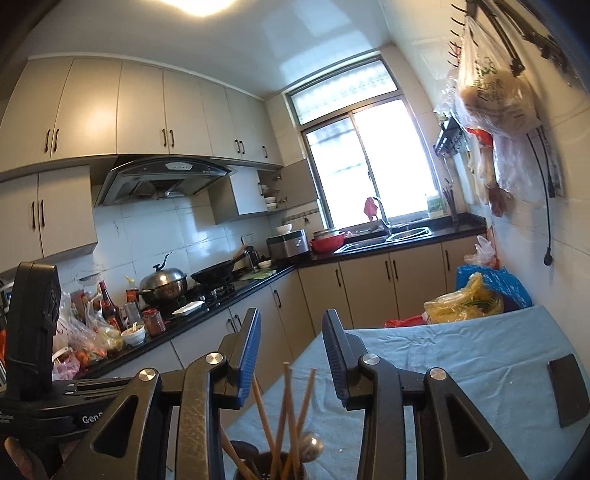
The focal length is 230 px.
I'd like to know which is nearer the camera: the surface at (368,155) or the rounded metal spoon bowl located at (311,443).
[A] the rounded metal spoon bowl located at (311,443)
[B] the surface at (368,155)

[A] the rounded metal spoon bowl located at (311,443)

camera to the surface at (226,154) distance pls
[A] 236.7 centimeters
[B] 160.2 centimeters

[B] 160.2 centimeters

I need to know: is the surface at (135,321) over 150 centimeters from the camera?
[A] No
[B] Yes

[A] No

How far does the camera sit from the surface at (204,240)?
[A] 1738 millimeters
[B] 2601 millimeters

[A] 1738 millimeters

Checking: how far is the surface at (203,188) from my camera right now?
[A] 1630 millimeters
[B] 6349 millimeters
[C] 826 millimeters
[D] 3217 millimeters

[A] 1630 millimeters

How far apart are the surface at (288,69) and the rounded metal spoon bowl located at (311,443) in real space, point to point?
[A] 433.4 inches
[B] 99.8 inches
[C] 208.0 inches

[B] 99.8 inches

